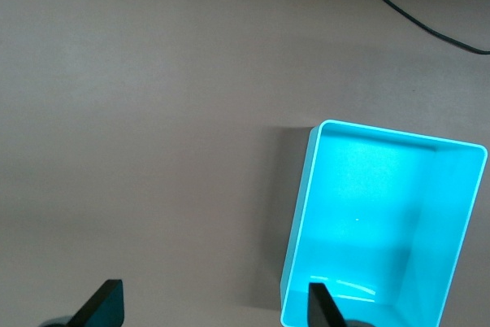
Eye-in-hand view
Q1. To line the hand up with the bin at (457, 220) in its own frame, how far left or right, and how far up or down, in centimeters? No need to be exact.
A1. Right: 34 cm and down: 4 cm.

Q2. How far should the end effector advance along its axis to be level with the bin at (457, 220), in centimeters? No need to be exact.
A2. 29 cm.

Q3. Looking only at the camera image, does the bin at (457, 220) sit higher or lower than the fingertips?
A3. Higher.

